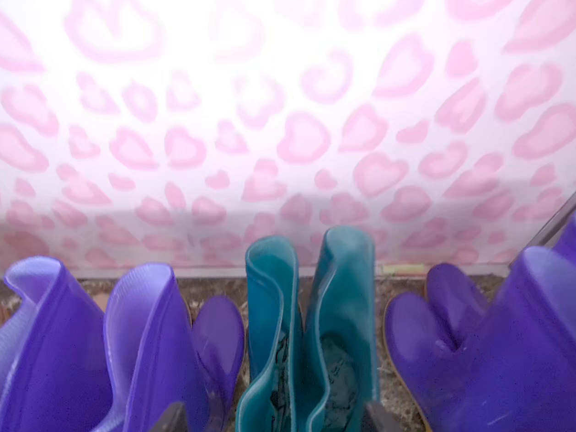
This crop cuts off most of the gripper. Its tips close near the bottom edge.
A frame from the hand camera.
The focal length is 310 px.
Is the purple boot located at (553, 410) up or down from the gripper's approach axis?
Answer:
down
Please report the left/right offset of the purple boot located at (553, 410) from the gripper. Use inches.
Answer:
8.1 inches right
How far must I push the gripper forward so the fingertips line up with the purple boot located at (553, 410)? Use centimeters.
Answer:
8.9 centimeters
